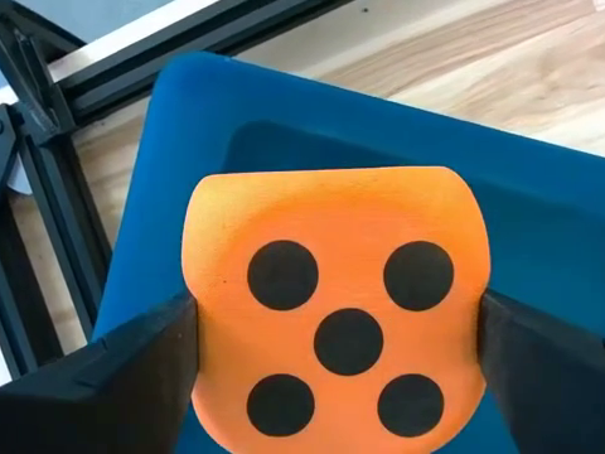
<question>What forward advance puts the fingertips level with the blue tray at pixel (551,215)?</question>
<answer>92 mm</answer>
<question>For the next grasp on the blue tray at pixel (551,215), shift left or shift right?</question>
<answer>right</answer>
<question>Find the depth of the orange-red die at pixel (337,329).</question>
<answer>95 mm</answer>
<question>What lateral offset do the fingertips have to make up to be aligned with the orange-red die at pixel (337,329)?</question>
<answer>left by 2 mm</answer>
